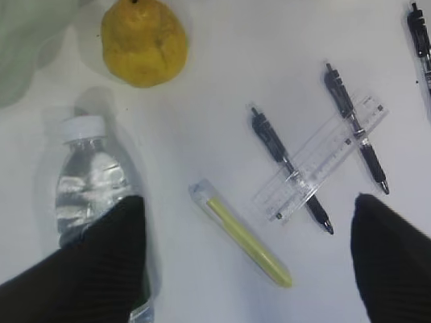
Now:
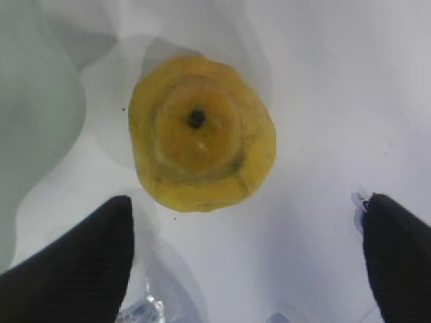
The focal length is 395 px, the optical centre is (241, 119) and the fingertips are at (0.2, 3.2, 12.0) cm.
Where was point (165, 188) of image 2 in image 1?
[119, 57]
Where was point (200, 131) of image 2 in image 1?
[136, 4]
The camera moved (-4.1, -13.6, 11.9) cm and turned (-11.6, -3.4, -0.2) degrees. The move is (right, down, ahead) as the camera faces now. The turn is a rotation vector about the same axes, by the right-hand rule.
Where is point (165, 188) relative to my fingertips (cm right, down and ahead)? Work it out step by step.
In image 1: (119, 57)
Lens distortion: small
Corrected for the turn = (119, 57) rotated by (11.6, 3.4, 0.2) degrees = (139, -27)
Shift in y = -27 - 188 = -215 px
Pixels from centre = -27 - 119 = -146 px
Depth = (focal length * move down - pixels from centre * move ahead) / shift = (395 * (-13.6) - (-146) * 11.9) / (-215) = (-5372 - (-1737.4)) / (-215) = -3634.6 / (-215) = 16.9 cm
Right of the camera = (x - centre x) * depth / focal length = (165 - 241) * 16.9 / 395 = -3.3 cm
Down from the camera = (y - centre y) * depth / focal length = (188 - 119) * 16.9 / 395 = 3.0 cm
Offset = (right, down, depth) - fingertips = (-3.3, 3.0, 16.9) - (0.2, 3.2, 12.0) = (-3.5, -0.2, 4.9) cm
Would closing now pinch that exact spot? no
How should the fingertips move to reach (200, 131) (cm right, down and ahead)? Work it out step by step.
In image 1: (136, 4)
Lens distortion: small
Corrected for the turn = (136, 4) rotated by (11.6, 3.4, 0.2) degrees = (154, -87)
Shift in y = -87 - 131 = -218 px
Pixels from centre = -87 - 119 = -206 px
Depth = (focal length * move down - pixels from centre * move ahead) / shift = (395 * (-13.6) - (-206) * 11.9) / (-218) = (-5372 - (-2451.4)) / (-218) = -2920.6 / (-218) = 13.4 cm
Right of the camera = (x - centre x) * depth / focal length = (200 - 241) * 13.4 / 395 = -1.4 cm
Down from the camera = (y - centre y) * depth / focal length = (131 - 119) * 13.4 / 395 = 0.4 cm
Offset = (right, down, depth) - fingertips = (-1.4, 0.4, 13.4) - (0.2, 3.2, 12.0) = (-1.6, -2.8, 1.4) cm
Would closing now pinch that exact spot? no
